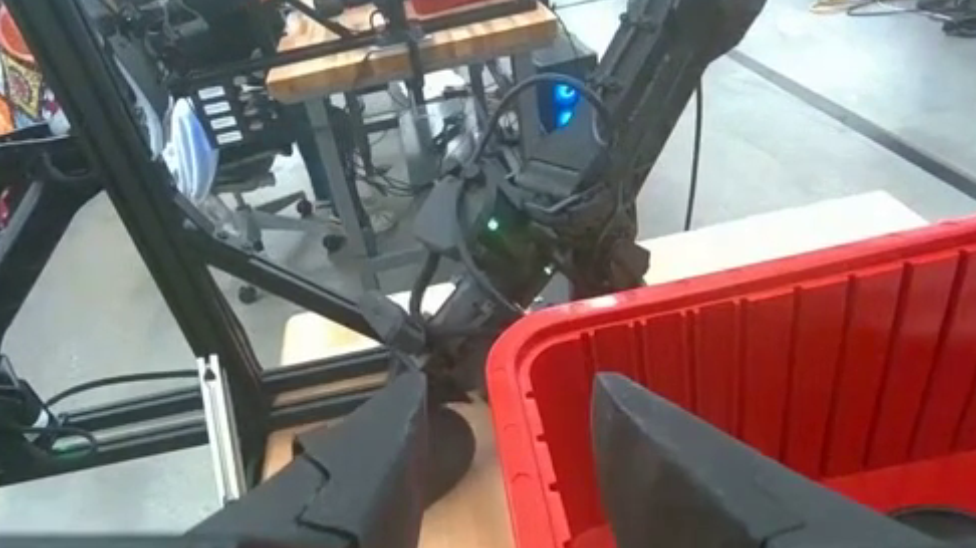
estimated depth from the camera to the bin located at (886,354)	42 cm
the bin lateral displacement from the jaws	26 cm to the right
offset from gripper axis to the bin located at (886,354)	26 cm to the right; 12 cm down
